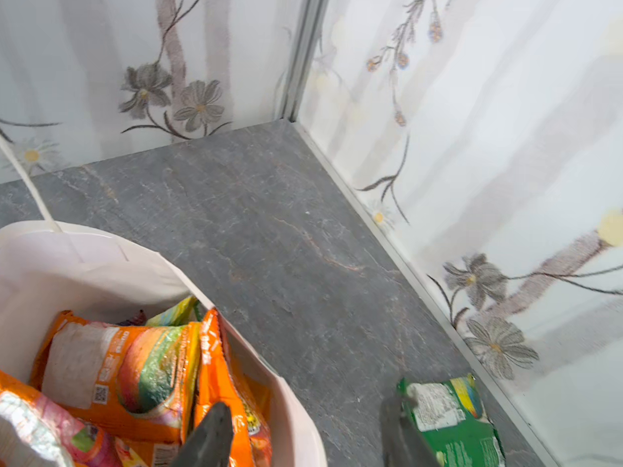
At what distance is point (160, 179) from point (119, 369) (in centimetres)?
39.3

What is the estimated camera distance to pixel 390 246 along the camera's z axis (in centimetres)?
64.6

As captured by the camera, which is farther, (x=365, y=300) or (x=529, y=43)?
(x=365, y=300)

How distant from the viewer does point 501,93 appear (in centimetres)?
43.4

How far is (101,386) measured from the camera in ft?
0.796

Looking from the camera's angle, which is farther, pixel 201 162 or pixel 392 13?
pixel 201 162

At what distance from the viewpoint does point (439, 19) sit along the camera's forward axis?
0.462m

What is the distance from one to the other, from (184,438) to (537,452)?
540 millimetres

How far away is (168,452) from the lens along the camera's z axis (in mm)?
235

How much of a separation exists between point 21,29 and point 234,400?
0.501m

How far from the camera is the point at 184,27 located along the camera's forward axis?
0.521 meters

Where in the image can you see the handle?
[25,177]

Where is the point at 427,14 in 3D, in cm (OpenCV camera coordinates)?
(16.1, -28.8, 47.3)

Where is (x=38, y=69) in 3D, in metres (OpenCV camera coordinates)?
(-0.376, -0.211, 0.452)

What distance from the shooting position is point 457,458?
436mm

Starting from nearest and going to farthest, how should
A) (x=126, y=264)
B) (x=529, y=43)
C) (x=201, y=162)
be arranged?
(x=126, y=264)
(x=529, y=43)
(x=201, y=162)

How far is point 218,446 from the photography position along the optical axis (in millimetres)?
88

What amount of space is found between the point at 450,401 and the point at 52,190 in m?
0.651
